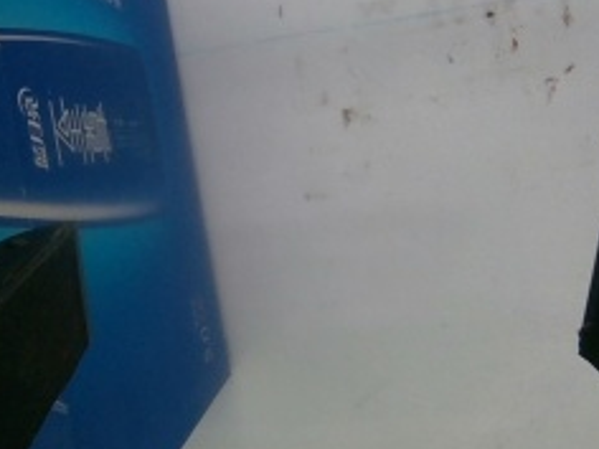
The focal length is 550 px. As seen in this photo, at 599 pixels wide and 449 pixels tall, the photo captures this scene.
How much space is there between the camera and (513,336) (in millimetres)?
268

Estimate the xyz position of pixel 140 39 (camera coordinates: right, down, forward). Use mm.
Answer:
(-66, -77, 223)

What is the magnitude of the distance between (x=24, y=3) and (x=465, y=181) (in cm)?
19.5

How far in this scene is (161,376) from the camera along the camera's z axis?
0.676 feet

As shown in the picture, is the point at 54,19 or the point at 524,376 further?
the point at 524,376

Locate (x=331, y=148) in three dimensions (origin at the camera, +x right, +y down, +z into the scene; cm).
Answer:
(1.5, -3.7, 26.5)

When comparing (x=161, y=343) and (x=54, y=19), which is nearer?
(x=54, y=19)

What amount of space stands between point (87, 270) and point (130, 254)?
3.0cm

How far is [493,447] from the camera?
27.9cm

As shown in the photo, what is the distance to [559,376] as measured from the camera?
0.882ft

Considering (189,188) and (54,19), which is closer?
(54,19)

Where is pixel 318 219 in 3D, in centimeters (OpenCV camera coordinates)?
(0.9, -0.3, 27.1)

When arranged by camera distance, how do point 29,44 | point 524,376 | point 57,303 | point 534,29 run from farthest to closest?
point 524,376, point 534,29, point 29,44, point 57,303

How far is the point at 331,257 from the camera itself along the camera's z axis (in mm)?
274

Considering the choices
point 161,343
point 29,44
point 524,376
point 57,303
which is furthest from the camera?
point 524,376

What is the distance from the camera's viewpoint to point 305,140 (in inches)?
10.47

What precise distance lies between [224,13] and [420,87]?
0.10 meters

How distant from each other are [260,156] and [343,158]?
41mm

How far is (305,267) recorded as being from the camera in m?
0.28

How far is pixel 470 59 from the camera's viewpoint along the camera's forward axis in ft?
0.82

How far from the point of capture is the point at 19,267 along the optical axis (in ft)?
0.24

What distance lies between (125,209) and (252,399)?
144mm

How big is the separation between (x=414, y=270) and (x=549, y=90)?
0.10 meters
